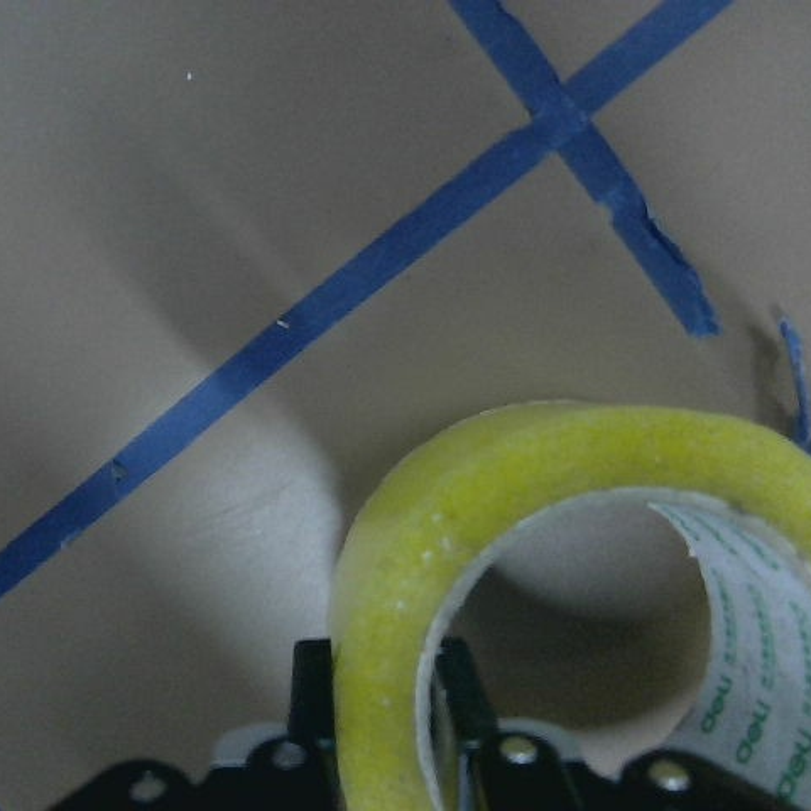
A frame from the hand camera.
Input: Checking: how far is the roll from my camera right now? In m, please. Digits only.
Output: 0.13
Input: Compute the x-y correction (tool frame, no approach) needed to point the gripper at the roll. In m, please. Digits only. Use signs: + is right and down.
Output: [0.06, -0.04]
